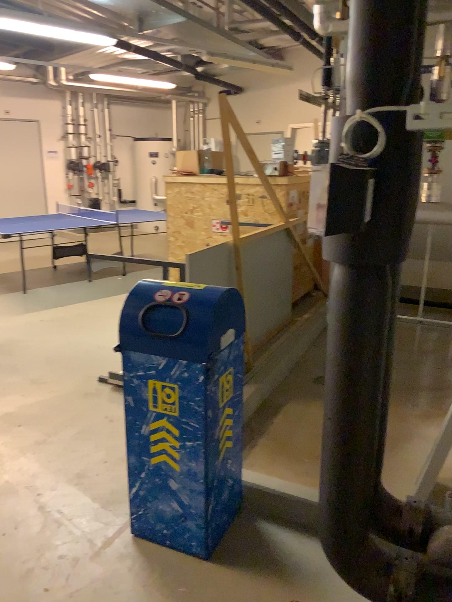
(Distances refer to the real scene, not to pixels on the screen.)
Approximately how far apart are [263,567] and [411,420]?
145 cm

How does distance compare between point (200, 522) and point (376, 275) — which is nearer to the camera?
point (376, 275)

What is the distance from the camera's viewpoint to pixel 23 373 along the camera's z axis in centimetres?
367

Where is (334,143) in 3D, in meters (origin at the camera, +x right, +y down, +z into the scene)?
(0.25, -0.35, 1.14)

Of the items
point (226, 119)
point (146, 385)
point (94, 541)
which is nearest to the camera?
point (146, 385)

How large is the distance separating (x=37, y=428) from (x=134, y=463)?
3.84 feet

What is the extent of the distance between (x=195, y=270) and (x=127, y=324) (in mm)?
1539

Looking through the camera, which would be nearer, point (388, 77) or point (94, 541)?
point (388, 77)

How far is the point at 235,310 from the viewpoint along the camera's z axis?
1.99 meters

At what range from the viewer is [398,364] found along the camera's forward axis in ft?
12.6

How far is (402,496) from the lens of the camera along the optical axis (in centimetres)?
219

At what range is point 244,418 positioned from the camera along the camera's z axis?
3.07m

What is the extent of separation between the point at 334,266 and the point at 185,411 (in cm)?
87

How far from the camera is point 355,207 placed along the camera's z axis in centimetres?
107

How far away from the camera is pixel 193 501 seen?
6.37 feet

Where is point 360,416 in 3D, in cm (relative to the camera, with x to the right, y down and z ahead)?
(37, 33, 137)

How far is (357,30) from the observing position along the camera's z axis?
110 centimetres

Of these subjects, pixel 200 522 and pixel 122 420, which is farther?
pixel 122 420

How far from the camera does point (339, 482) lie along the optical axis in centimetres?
141

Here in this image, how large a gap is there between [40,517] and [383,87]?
2156mm

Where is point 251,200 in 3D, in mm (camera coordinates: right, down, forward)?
(240, -843, 4449)

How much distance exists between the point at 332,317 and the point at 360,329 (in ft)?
0.29

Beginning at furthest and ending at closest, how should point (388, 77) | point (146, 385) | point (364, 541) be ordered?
point (146, 385), point (364, 541), point (388, 77)
